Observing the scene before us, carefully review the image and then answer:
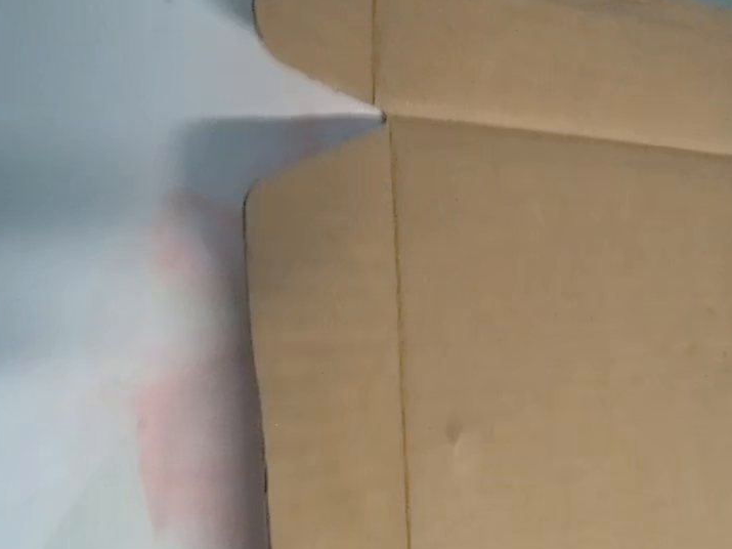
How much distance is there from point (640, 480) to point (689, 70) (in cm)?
13.5

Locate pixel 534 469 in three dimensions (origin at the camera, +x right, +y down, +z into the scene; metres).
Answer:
(0.052, 0.056, 0.202)

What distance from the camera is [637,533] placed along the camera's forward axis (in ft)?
0.70

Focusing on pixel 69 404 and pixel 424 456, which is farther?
pixel 424 456

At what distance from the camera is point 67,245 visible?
6.20 inches

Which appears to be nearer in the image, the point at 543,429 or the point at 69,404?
the point at 69,404

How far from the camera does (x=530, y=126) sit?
0.21 meters

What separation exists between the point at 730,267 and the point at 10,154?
0.23m

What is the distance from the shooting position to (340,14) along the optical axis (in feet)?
0.63

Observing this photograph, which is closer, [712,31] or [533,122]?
[533,122]

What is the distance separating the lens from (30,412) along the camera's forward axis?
0.15 meters

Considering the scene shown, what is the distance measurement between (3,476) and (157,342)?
0.130 ft

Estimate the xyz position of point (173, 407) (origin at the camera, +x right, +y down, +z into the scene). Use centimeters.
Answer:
(-4.4, 3.0, 16.3)

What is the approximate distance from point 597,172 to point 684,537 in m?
0.12

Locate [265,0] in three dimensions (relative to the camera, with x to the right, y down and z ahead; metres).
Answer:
(-0.024, -0.063, 0.183)

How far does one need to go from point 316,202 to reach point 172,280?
4.0 cm

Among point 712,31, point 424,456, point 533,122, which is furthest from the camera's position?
point 712,31

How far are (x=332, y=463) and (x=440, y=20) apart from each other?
4.77 inches

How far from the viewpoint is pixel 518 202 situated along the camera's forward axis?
210 millimetres

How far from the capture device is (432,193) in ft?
0.65

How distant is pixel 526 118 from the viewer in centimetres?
21.4

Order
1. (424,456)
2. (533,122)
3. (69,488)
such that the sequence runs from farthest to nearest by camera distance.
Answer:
1. (533,122)
2. (424,456)
3. (69,488)

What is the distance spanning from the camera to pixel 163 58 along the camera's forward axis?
0.17m
